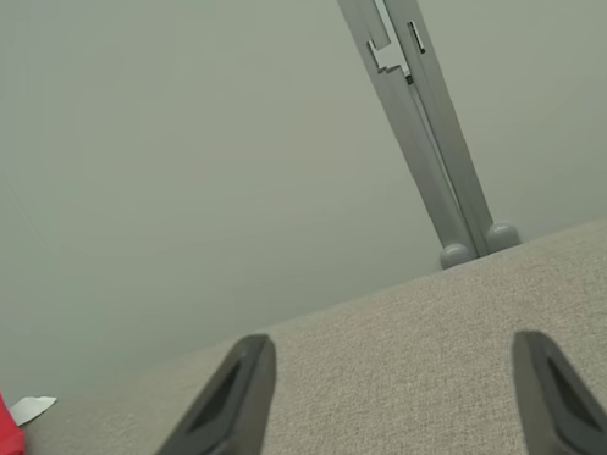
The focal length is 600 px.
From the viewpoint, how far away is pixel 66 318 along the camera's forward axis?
0.802m

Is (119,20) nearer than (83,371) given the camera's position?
Yes

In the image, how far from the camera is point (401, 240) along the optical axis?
0.701 metres

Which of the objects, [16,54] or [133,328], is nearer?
[16,54]

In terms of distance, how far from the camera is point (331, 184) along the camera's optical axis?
684 millimetres

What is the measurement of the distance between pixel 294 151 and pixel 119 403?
333 millimetres

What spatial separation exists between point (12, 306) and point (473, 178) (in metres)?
0.599

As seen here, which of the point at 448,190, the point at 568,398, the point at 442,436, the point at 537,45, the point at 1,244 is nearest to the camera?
the point at 568,398

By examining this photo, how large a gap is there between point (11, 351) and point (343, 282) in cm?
46.4

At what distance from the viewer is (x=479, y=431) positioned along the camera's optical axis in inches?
10.08

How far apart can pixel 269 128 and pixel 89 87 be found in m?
0.192

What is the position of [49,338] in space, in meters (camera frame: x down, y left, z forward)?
(0.149, 0.334, 0.819)

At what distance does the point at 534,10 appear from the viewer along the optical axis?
58.6cm

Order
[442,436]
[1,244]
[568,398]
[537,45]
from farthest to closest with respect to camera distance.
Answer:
1. [1,244]
2. [537,45]
3. [442,436]
4. [568,398]

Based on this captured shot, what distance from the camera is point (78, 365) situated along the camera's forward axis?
831mm

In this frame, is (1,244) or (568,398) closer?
(568,398)

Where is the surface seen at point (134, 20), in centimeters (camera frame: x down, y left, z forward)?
(-20.5, 16.5, 64.7)

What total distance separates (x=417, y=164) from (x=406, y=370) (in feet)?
1.237

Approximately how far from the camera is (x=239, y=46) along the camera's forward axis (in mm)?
642

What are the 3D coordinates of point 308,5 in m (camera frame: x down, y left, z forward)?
(-0.215, -0.007, 0.617)

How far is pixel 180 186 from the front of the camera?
70.9cm

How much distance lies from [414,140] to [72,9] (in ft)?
1.210

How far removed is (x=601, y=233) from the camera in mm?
372
